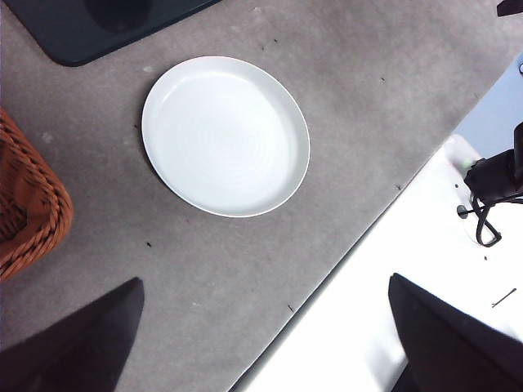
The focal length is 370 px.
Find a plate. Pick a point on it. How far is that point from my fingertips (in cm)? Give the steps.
Where the fingertips would meet: pixel (270, 285), depth: about 12.3 cm
Plate: pixel (226, 135), depth: about 41.5 cm
Forward = object depth - fingertip depth = 41.5 - 12.3 = 29.2 cm
Right of the fingertips: about -4.7 cm
Down from the fingertips: about -9.8 cm
Distance = sqrt(forward^2 + right^2 + down^2) = sqrt(29.2^2 + (-4.7)^2 + (-9.8)^2) = 31.2 cm
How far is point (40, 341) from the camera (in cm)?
8.3
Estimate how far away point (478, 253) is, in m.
0.508
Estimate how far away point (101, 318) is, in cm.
9.6
